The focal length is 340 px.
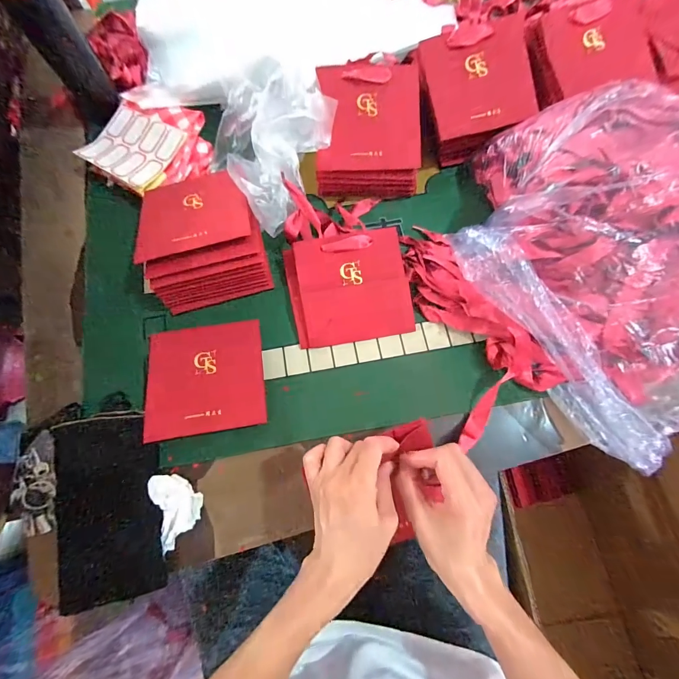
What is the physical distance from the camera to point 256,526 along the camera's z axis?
39.6cm

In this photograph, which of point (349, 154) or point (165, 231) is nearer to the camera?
point (165, 231)

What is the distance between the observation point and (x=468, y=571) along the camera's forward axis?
299 millimetres

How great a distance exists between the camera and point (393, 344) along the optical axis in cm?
45.2

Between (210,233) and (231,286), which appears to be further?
(231,286)

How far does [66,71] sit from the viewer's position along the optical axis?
0.468m

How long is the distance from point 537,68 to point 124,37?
0.659 m

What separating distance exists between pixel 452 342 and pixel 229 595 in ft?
1.453

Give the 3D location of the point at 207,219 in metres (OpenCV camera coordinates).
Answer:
(-0.163, -0.148, 0.424)

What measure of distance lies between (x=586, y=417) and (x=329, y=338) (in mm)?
319

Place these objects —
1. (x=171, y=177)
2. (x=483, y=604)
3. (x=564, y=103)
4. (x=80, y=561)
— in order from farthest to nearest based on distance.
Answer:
(x=171, y=177)
(x=564, y=103)
(x=80, y=561)
(x=483, y=604)

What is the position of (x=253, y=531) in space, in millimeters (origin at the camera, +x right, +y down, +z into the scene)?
(-99, 220, 394)

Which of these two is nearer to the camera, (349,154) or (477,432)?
(477,432)

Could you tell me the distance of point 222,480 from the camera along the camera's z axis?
15.97 inches

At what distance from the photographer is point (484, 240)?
1.272 feet

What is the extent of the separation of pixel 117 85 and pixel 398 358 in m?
0.615

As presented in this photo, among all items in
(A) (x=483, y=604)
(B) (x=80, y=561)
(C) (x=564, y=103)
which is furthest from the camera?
(C) (x=564, y=103)

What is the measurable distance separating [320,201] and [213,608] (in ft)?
1.883

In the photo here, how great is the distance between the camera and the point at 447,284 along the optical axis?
441mm

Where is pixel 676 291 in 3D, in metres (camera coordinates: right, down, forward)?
(0.360, -0.051, 0.369)

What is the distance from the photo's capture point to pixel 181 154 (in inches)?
19.72

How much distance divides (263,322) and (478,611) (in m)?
0.390

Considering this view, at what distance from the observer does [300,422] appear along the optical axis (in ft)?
1.384
